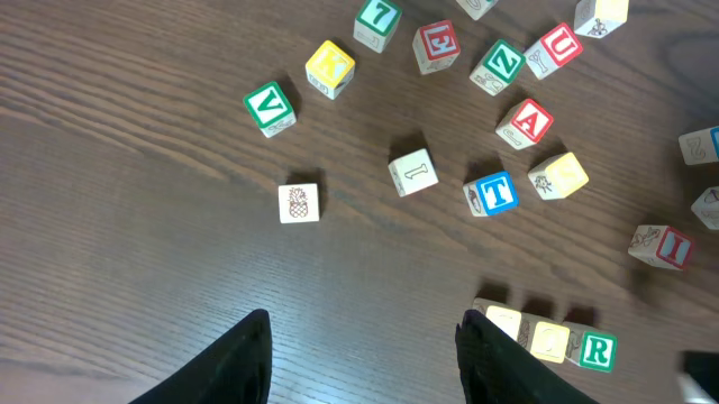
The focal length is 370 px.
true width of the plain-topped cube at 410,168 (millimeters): 34
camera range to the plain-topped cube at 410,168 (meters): 0.297
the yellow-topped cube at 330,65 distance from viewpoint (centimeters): 29.6
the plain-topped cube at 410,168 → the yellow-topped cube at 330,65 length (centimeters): 10.6
